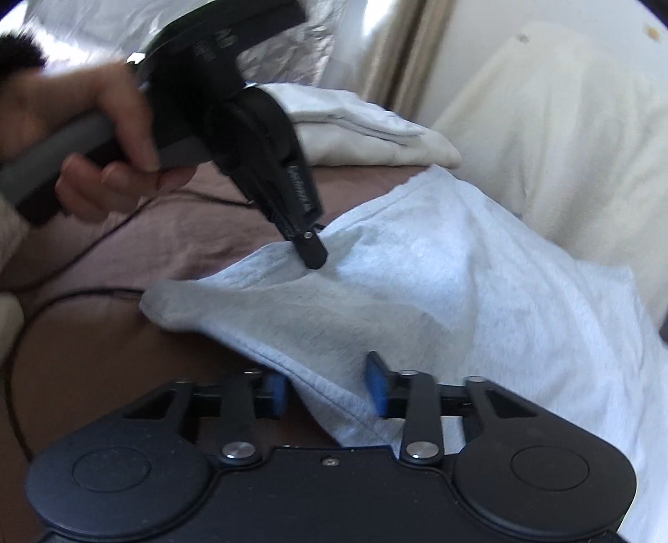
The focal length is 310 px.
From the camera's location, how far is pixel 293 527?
40 mm

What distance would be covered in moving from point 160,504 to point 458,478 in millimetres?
55

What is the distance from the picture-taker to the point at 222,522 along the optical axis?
39mm

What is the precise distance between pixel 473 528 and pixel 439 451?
0.021 meters

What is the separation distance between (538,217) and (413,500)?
782mm

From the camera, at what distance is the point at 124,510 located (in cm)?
3.6

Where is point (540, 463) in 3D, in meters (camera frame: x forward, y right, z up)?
(0.048, 0.044, -0.034)

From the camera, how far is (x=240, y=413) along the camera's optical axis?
0.241ft

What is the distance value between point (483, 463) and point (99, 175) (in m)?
0.185

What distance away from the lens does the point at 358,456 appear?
0.191 ft

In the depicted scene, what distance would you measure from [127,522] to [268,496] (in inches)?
1.03

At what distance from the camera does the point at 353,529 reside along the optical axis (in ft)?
0.130

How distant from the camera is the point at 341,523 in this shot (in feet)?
0.135

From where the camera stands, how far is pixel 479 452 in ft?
0.180

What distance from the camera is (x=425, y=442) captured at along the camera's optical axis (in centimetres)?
6.1

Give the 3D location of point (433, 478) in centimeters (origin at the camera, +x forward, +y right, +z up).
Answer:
(5.0, 2.0, -3.4)

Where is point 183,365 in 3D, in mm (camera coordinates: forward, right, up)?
(152, -78, -35)
